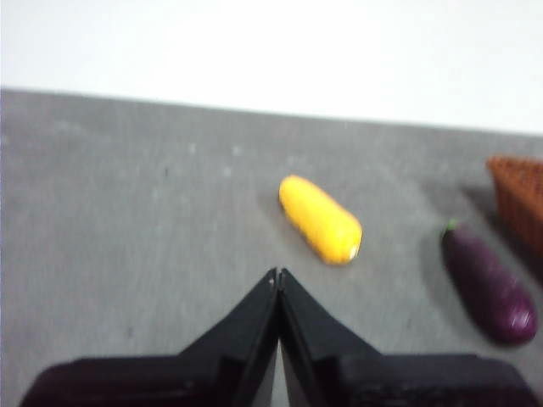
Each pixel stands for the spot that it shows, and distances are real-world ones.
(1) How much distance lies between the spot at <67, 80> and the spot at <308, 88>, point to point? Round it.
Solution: Approximately 17 in.
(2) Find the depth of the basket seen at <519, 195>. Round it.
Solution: Approximately 17 in.
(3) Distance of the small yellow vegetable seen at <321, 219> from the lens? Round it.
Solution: Approximately 15 in.
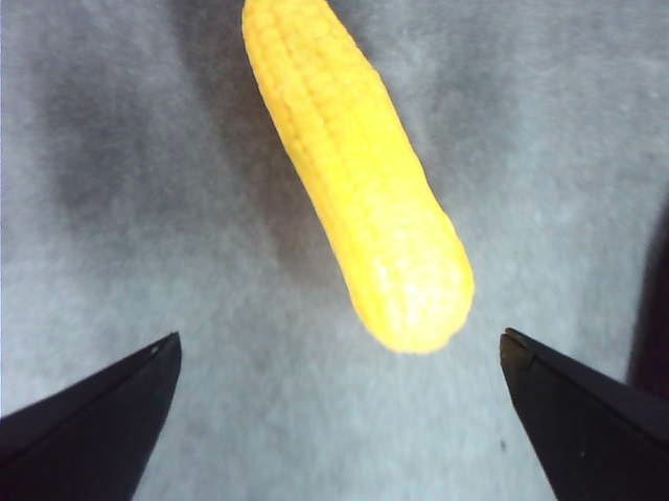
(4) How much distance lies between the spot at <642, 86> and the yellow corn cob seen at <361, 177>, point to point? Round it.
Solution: Approximately 6 in.
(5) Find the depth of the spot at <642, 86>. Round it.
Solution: Approximately 8 in.
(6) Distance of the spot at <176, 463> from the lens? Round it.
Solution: Approximately 8 in.
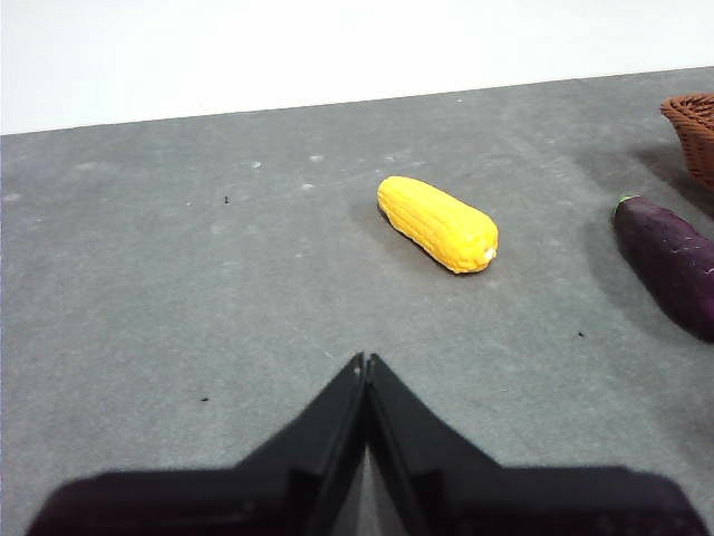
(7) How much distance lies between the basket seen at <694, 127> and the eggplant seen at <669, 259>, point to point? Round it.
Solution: Approximately 7 in.
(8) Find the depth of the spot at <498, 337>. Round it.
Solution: Approximately 12 in.
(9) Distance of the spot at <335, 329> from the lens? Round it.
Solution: Approximately 12 in.
